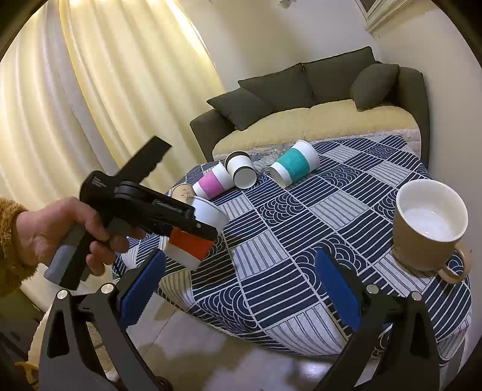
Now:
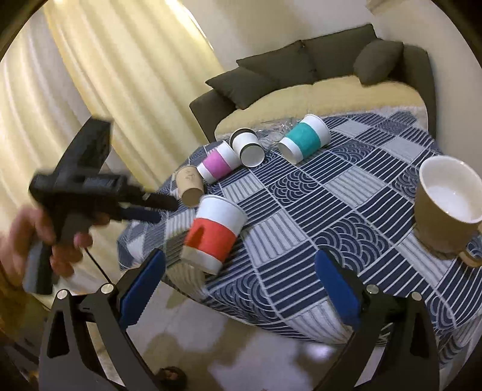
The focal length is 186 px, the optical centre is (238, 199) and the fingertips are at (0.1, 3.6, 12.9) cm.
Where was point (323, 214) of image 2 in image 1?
[306, 235]
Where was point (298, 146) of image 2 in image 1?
[287, 170]
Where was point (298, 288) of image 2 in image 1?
[277, 301]
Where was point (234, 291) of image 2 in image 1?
[218, 302]
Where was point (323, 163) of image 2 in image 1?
[310, 187]
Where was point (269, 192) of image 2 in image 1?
[258, 213]
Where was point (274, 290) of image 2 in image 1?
[255, 301]
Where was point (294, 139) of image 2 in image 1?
[284, 164]
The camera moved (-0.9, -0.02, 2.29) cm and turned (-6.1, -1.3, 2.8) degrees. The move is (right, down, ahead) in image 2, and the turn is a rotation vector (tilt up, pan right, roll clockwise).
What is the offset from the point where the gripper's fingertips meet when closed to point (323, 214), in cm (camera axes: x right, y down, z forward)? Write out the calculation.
In image 1: (306, 235)
Lens distortion: too large to triangulate
Estimated depth ≈ 22.8 cm
Right of the camera ≈ 11.3 cm
Down from the camera ≈ 2.0 cm
Offset = (right, down, depth) - fingertips = (11.3, 2.0, 22.8) - (0.1, 3.6, 12.9) = (11.2, -1.6, 9.9) cm
Between the fingers? no
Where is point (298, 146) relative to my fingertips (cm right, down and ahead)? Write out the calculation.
In image 1: (287, 170)
Lens distortion: small
Corrected for the turn = (287, 170) rotated by (6.1, 1.3, -2.8) degrees = (291, 146)
Shift in x = 291 - 298 = -7 px, too small to triangulate
Estimated depth ≈ 31.1 cm
Right of the camera ≈ 10.6 cm
Down from the camera ≈ -9.6 cm
Offset = (right, down, depth) - fingertips = (10.6, -9.6, 31.1) - (0.1, 3.6, 12.9) = (10.5, -13.2, 18.2) cm
Between the fingers? no
